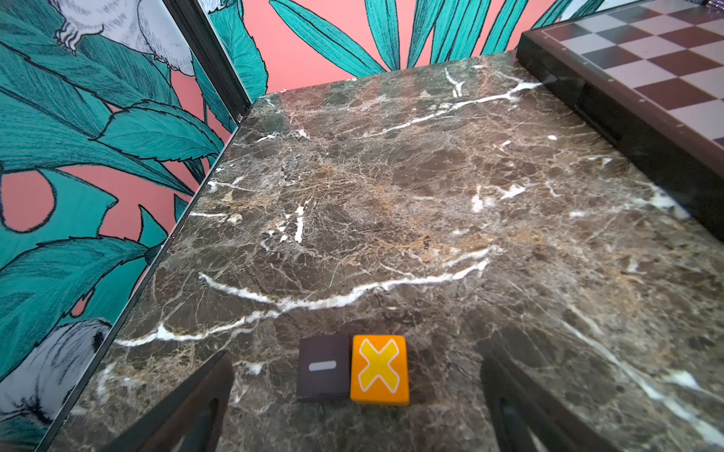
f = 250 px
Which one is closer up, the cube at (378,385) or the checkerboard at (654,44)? the cube
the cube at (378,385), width approx. 2.8 centimeters
